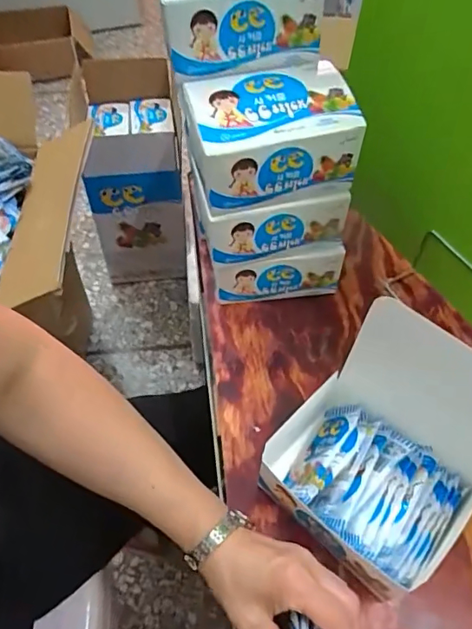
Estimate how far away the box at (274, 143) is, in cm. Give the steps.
Opposite edges: (189, 151), (365, 120)
Real size ≈ 16.6 cm
Apparent size = √((365 - 189)² + (151 - 120)²) = 179 px
Focal length ≈ 490 px
Depth = focal length · real size / apparent size = 490 · 16.6 / 179 = 45.4 cm
